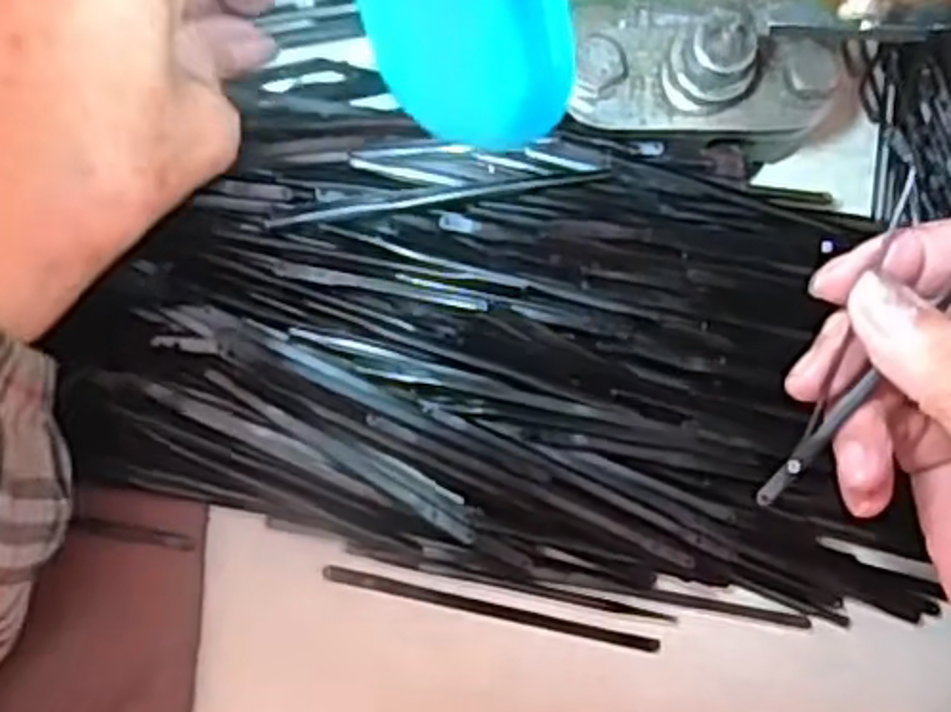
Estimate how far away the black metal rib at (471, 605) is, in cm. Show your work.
Endpoints: (321, 571), (660, 649)
Physical size ~ 10.1 cm
Apparent size = sqrt((660 - 321)**2 + (649 - 571)**2) = 348 px
Focal length ~ 1090 px
Distance from the camera = focal length * physical size / apparent size = 1090 * 10.1 / 348 = 31.6 cm
